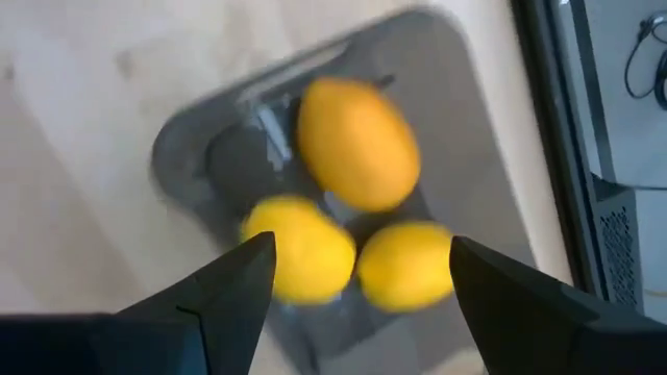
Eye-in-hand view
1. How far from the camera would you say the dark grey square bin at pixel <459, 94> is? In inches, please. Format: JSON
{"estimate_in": 8.8}
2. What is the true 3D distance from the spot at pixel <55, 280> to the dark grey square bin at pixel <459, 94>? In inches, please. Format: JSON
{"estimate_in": 10.4}
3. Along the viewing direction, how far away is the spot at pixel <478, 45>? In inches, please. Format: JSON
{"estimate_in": 9.3}
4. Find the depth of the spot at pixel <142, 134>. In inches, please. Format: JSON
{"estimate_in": 7.3}
